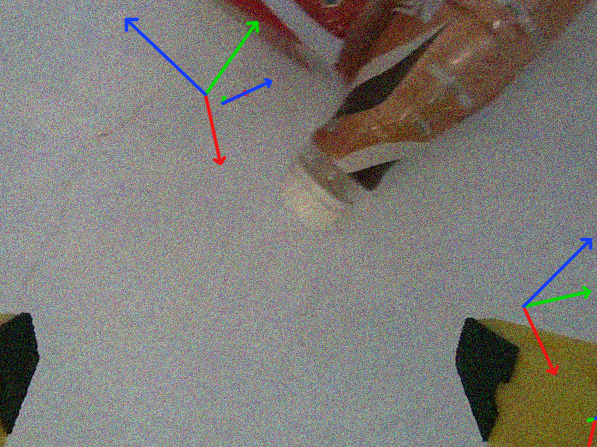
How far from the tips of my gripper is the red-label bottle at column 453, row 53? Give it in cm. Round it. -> That's about 13 cm.
